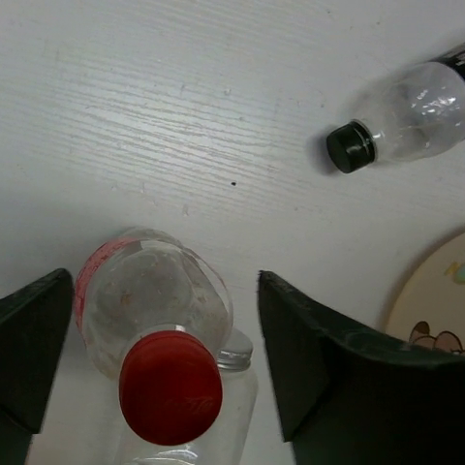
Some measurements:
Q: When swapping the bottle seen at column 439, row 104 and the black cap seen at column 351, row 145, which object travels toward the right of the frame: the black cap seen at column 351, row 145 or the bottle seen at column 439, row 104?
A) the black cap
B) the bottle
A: A
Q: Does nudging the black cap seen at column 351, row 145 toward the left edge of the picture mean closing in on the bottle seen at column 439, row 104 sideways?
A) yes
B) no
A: B
